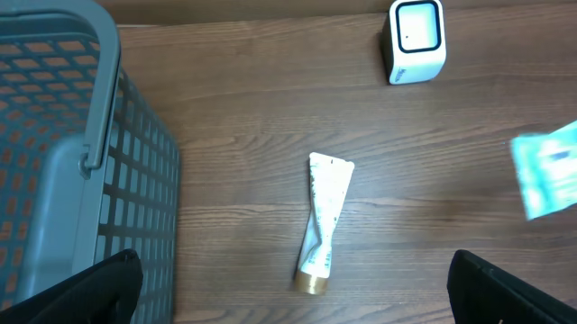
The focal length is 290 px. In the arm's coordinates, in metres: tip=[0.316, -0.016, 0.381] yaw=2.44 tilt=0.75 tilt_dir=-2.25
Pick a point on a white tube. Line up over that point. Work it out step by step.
White tube: pixel (331, 169)
Going straight down, the gripper lands at: (292, 254)
Offset right in the picture ~ 0.061 m
Offset up in the picture ~ 0.131 m
Picture right, in the arm's axes = (cos(yaw), sin(yaw)) = (cos(2.44), sin(2.44)) = (-0.764, 0.645)
Picture up, in the arm's axes = (-sin(yaw), cos(yaw)) = (-0.645, -0.764)
Move = offset right * picture right + offset up * picture up = 0.061 * (-0.764, 0.645) + 0.131 * (-0.645, -0.764) = (-0.131, -0.061) m
Target = tip + move = (0.316, -0.016) + (-0.131, -0.061) = (0.185, -0.077) m
Length of the move = sqrt((-0.131)**2 + (-0.061)**2) = 0.145 m
Lined up to begin with (within 0.02 m)? 0.145 >= 0.02, so no
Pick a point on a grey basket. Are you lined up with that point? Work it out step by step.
Grey basket: pixel (91, 158)
Going straight down, the gripper lands at: (292, 254)
Offset right in the picture ~ -0.158 m
Offset up in the picture ~ 0.072 m
Picture right, in the arm's axes = (cos(yaw), sin(yaw)) = (cos(2.44), sin(2.44)) = (-0.764, 0.645)
Picture up, in the arm's axes = (-sin(yaw), cos(yaw)) = (-0.645, -0.764)
Move = offset right * picture right + offset up * picture up = -0.158 * (-0.764, 0.645) + 0.072 * (-0.645, -0.764) = (0.074, -0.157) m
Target = tip + move = (0.316, -0.016) + (0.074, -0.157) = (0.390, -0.173) m
Length of the move = sqrt(0.074**2 + (-0.157)**2) = 0.174 m
Lined up (within 0.02 m)? 0.174 >= 0.02, so no
